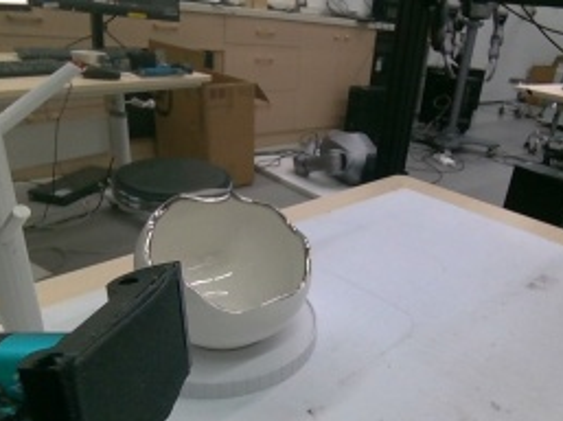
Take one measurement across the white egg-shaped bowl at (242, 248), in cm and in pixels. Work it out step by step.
Actual size ≈ 13.1 cm
Edges: (178, 195), (279, 331)
Size in pixels = sqrt((279 - 178)^2 + (331 - 195)^2) = 169 px
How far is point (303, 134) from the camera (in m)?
3.400
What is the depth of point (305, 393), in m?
0.362
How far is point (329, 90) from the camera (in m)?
3.395
